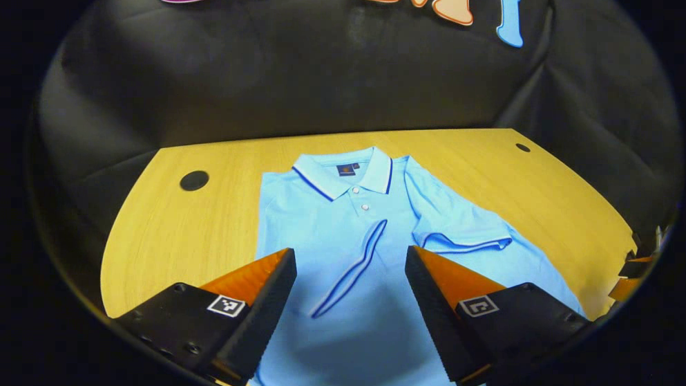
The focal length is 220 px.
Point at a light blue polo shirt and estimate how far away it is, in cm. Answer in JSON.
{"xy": [358, 204], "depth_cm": 27.6}
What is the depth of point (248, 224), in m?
0.230
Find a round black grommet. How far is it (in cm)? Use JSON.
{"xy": [195, 180], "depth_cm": 28.4}
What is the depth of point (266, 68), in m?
0.329
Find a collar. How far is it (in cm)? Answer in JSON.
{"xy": [330, 185], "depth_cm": 30.2}
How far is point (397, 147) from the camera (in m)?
0.425
